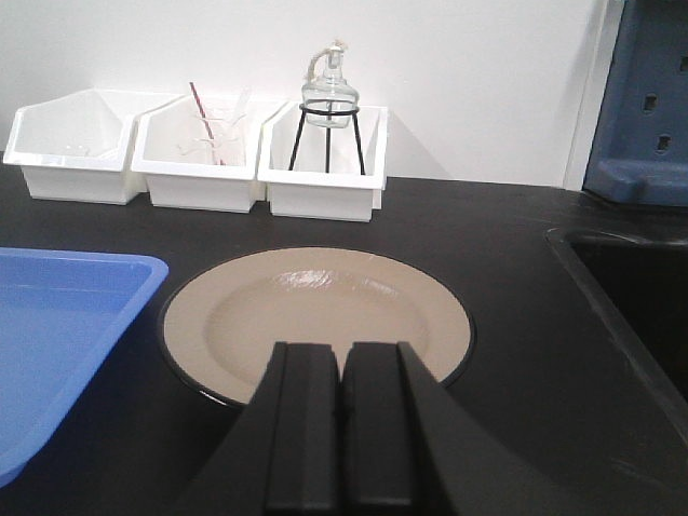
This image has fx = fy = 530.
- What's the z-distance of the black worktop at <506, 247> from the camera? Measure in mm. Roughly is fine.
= 630
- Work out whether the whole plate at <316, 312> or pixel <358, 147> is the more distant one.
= pixel <358, 147>
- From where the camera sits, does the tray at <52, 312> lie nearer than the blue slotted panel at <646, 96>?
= Yes
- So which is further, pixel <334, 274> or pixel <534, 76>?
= pixel <534, 76>
